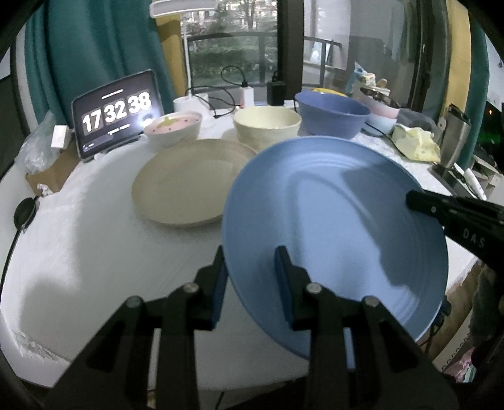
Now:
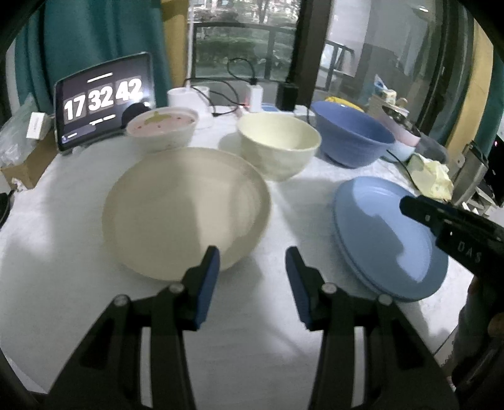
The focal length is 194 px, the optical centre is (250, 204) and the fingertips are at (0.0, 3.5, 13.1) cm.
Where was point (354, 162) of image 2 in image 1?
[338, 136]
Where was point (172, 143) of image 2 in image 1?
[184, 137]
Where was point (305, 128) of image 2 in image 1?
[288, 113]
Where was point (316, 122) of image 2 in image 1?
[300, 109]
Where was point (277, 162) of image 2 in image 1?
[268, 140]
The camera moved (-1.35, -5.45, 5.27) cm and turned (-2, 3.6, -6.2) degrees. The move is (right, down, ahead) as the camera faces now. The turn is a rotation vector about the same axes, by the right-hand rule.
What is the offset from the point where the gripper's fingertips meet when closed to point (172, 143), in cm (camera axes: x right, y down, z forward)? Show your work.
Match in image 1: (184, 137)
Lens distortion: too large to triangulate
Estimated depth ≈ 24.9 cm
Right of the camera ≈ -11.1 cm
Down from the camera ≈ -8.6 cm
From the fingertips = (right, down, depth) − fingertips = (-11.1, -8.6, 24.9) − (0.0, 3.5, 13.1) = (-11.1, -12.1, 11.8) cm
Between the fingers? no
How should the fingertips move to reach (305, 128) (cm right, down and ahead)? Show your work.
Match in image 1: (288, 113)
Lens distortion: too large to triangulate
Estimated depth ≈ 27.7 cm
Right of the camera ≈ 8.5 cm
Down from the camera ≈ -11.8 cm
From the fingertips = (right, down, depth) − fingertips = (8.5, -11.8, 27.7) − (0.0, 3.5, 13.1) = (8.5, -15.3, 14.6) cm
Between the fingers? no
